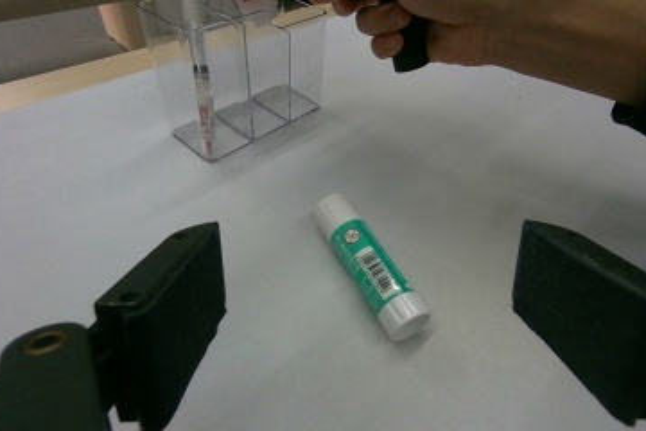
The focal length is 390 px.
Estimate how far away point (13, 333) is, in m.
0.20
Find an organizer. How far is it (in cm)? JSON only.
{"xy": [237, 56], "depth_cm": 26.5}
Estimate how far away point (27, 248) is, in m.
0.23
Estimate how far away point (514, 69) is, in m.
0.24
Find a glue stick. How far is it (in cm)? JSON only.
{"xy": [399, 307], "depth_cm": 19.8}
